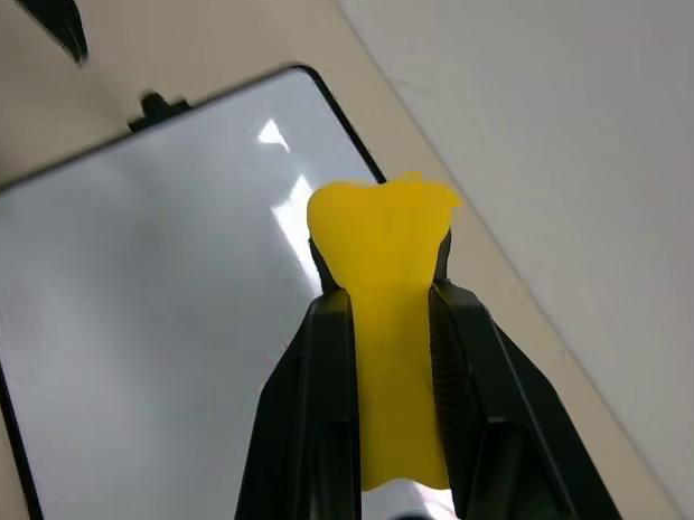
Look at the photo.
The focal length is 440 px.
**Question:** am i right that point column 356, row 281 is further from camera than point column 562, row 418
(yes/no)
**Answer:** yes

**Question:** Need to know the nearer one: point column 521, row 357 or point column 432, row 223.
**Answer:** point column 521, row 357

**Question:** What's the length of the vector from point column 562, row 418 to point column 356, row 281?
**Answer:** It comes to 0.049 m.

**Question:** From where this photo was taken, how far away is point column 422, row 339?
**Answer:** Approximately 0.094 m.

